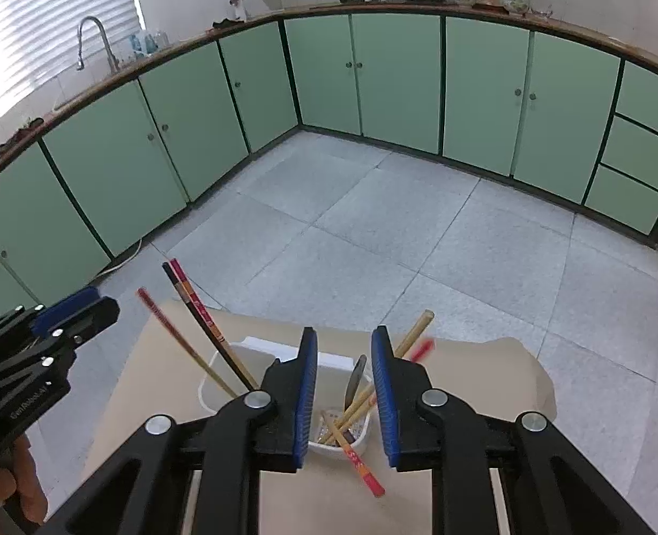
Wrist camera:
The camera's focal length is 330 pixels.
Report the depth value at the beige table at pixel x=333, y=520. Tell me briefly. Answer: I'd estimate 0.28 metres.
does the spot at pixel x=484, y=257 exceed 0.6 metres in distance from the camera
Reply YES or NO. Answer: YES
What's the range from the camera to the spot at pixel x=336, y=253? Tell me briefly. Answer: Estimated at 1.25 metres.
What's the z-distance of the spot at pixel x=341, y=18 from the camera? Tell me briefly. Answer: Close to 1.25 metres.
Please give distance of the beige table at pixel x=333, y=520 from the spot at pixel x=413, y=61. Tell me briefly. Answer: That's roughly 1.55 metres.
